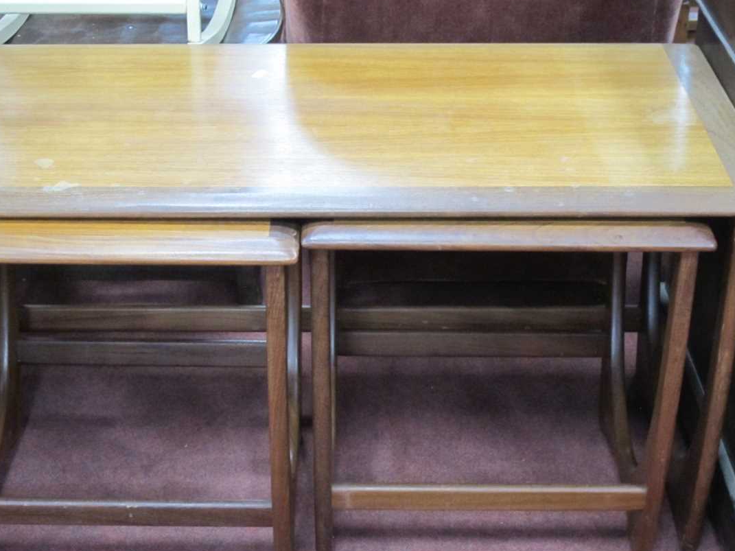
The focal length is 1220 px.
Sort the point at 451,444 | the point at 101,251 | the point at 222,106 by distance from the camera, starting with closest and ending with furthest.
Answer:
the point at 101,251
the point at 222,106
the point at 451,444

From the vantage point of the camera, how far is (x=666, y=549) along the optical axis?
5.87 feet

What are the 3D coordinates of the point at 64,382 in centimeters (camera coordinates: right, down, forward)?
(-54, 19, 215)

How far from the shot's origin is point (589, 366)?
220 cm

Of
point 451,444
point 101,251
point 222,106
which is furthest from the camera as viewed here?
point 451,444

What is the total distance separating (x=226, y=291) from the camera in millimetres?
2326

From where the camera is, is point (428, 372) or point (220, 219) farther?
point (428, 372)

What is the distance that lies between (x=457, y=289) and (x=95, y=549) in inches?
29.0

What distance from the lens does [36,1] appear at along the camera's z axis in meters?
2.17

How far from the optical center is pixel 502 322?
202cm

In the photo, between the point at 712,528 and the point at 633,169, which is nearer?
the point at 633,169

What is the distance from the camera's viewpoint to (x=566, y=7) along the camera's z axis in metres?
2.02

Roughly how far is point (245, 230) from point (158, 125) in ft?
0.86

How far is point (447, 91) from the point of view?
1.68m

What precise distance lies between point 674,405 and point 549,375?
57 centimetres

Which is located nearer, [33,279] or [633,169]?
[633,169]

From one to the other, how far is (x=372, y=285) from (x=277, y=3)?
654mm

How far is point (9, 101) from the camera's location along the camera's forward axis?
1.66 m

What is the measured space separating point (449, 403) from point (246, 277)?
45cm

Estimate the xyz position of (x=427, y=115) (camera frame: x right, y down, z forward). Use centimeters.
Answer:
(8, -21, 162)

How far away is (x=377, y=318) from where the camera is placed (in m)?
2.02

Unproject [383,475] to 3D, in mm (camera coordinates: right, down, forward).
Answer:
(25, 319, 1938)

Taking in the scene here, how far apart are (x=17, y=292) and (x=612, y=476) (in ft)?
3.53
